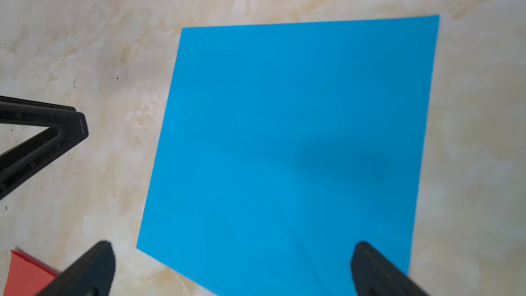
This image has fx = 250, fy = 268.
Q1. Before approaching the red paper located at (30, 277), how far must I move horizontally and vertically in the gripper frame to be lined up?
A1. 22.5 centimeters to the left, 17.7 centimeters down

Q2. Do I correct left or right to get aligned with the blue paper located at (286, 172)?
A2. Right

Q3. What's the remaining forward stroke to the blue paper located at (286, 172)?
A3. 7.2 centimeters

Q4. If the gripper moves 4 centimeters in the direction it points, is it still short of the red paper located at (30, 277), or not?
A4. Yes

